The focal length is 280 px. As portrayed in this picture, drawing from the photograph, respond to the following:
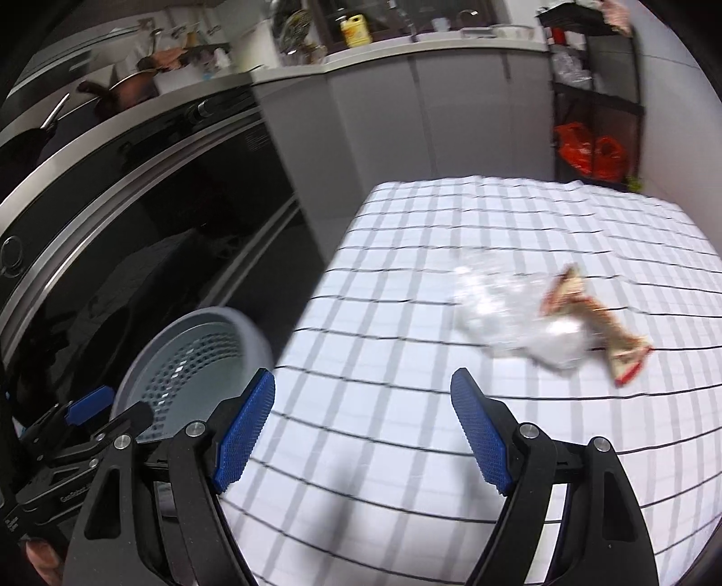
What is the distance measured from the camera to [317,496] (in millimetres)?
167

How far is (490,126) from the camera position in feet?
2.719

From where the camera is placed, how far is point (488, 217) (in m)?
0.347

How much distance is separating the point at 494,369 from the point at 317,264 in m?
0.788

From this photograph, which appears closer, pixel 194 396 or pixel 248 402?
pixel 248 402

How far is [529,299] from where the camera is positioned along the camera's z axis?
193 millimetres

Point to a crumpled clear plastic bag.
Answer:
(510, 311)

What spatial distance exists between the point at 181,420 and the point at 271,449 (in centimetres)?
27.3

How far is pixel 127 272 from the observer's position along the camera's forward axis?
1.090 feet

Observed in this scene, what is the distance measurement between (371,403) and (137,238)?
0.451 meters

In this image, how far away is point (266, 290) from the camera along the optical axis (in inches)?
26.78

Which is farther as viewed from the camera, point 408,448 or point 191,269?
point 191,269

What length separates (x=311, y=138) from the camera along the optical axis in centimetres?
81.3

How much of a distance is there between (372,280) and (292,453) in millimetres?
202

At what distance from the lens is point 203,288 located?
0.494 metres

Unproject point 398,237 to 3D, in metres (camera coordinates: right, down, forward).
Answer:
(0.048, -0.095, 0.364)

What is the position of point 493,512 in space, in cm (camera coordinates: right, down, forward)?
(8.5, 13.3, 12.9)

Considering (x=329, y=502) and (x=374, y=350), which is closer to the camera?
(x=329, y=502)

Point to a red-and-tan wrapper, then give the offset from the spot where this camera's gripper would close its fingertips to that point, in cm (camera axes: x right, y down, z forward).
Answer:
(596, 320), offset (16.9, -2.7, 2.0)
